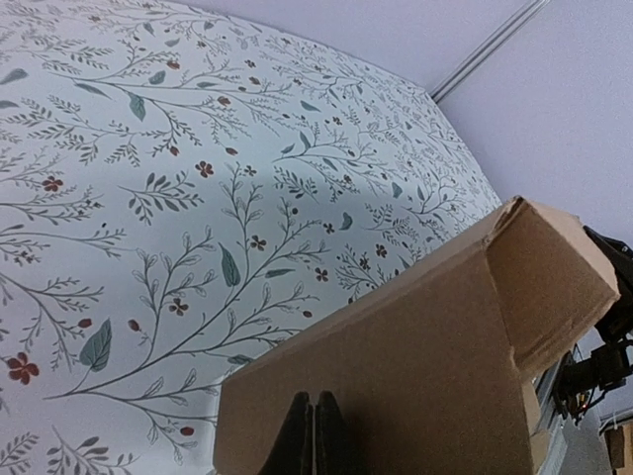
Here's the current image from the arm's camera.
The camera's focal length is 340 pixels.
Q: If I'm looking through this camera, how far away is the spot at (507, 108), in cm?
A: About 73.8 centimeters.
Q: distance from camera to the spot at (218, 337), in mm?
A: I'd say 210 millimeters.
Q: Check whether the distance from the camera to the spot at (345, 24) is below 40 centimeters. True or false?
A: false
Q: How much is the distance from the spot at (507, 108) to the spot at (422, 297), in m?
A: ~0.884 meters
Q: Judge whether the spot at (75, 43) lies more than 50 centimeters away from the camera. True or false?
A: false
